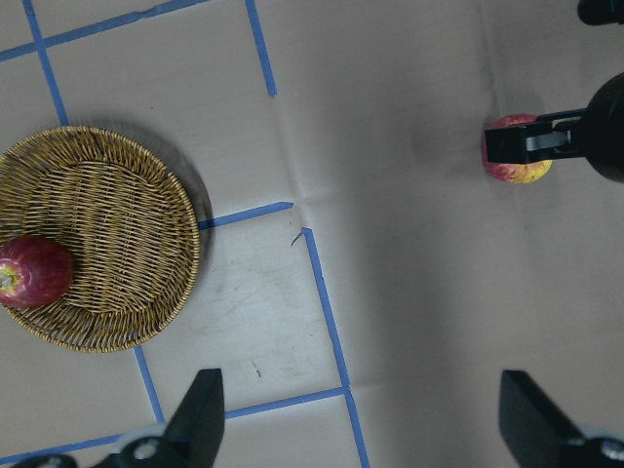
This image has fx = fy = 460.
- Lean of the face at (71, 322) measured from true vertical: 65°
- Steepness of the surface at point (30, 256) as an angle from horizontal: 65°
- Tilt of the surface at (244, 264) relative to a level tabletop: 0°
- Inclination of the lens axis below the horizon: 79°
